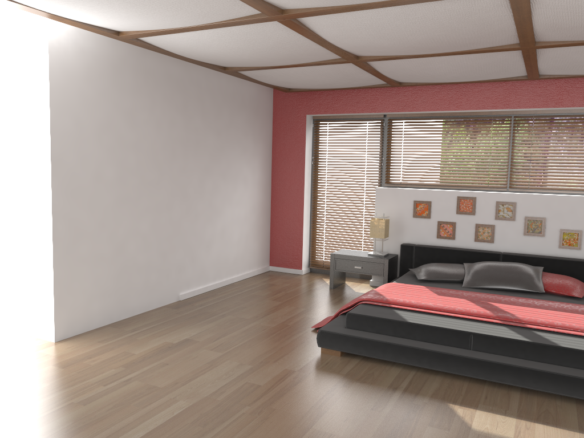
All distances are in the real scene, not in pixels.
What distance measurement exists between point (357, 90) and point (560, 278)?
3106 millimetres

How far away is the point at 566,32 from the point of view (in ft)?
11.1

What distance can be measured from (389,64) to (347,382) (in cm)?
283

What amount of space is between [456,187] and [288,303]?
241 centimetres

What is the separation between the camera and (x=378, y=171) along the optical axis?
6334 mm

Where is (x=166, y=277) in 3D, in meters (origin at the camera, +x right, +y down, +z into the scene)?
(-1.26, 0.59, 5.08)

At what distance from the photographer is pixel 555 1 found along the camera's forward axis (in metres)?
2.83

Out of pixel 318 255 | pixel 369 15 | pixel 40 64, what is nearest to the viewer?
pixel 369 15

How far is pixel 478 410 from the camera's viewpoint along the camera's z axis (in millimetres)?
3000

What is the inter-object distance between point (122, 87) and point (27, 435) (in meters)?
2.89

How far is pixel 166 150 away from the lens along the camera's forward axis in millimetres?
4959

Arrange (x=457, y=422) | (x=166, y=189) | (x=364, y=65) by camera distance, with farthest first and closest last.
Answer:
(x=166, y=189), (x=364, y=65), (x=457, y=422)

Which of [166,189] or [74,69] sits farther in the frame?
[166,189]

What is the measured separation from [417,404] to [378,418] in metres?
0.33

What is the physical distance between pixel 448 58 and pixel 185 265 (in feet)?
10.6

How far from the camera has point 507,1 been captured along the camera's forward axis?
2887 millimetres

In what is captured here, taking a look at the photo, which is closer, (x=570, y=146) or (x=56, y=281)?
(x=56, y=281)

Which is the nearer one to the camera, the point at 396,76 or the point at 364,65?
the point at 364,65

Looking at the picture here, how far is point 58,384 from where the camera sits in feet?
10.6

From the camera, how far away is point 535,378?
10.4ft

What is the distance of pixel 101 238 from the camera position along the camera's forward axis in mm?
4303

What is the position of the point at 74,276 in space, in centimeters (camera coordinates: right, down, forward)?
(-175, 46, 409)

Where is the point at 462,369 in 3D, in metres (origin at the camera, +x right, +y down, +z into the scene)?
(1.14, 1.00, 3.38)
